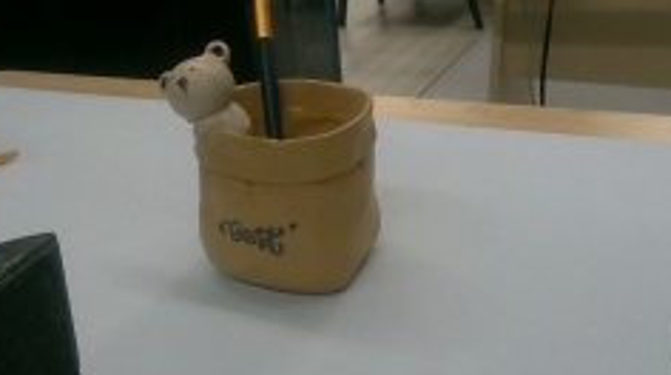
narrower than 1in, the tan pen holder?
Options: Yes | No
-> No
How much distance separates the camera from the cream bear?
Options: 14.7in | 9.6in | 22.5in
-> 9.6in
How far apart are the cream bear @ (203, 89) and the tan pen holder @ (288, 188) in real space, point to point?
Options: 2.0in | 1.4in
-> 2.0in
